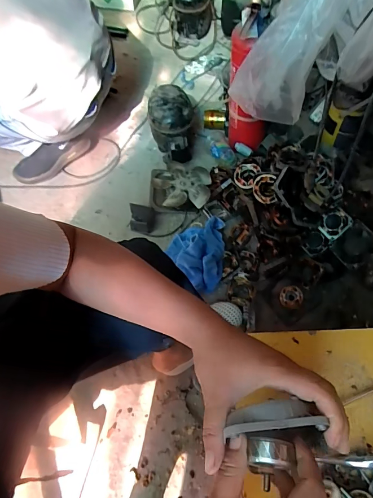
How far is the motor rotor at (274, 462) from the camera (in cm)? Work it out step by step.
Endpoints: (267, 436), (267, 490)
Real size ≈ 4.4 cm
Size in pixels = 490 − 436 = 54 px
Focal length ≈ 340 px
Depth = focal length × real size ÷ size in pixels = 340 × 4.4 ÷ 54 = 27.7 cm
